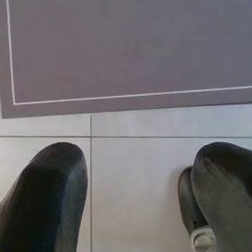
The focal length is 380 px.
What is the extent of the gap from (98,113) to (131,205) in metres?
0.170

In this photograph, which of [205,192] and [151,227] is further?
[151,227]

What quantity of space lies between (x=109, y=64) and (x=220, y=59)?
185 mm

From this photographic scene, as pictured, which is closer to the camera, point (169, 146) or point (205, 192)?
point (205, 192)

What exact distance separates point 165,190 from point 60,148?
22.42 inches

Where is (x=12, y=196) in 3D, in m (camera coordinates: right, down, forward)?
(-0.021, 0.013, 0.070)

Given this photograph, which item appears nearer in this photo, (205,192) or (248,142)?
(205,192)

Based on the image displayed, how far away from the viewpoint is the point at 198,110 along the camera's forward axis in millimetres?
640

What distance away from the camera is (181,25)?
2.071 feet

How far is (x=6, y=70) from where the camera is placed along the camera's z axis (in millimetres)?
656

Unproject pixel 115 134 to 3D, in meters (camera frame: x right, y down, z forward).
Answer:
(-0.018, 0.015, 0.652)

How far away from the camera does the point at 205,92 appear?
63.4 centimetres

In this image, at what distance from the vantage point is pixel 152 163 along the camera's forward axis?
0.649 metres

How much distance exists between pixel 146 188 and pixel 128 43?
24.7 centimetres

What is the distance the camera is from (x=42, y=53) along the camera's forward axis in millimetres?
650

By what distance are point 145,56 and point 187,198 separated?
246 mm

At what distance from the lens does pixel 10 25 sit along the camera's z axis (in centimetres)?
65.2

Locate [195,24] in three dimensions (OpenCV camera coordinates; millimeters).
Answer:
(114, -167, 630)

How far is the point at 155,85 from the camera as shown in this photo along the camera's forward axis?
0.640 metres

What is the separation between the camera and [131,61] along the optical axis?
0.640 metres

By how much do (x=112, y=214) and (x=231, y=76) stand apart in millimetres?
308
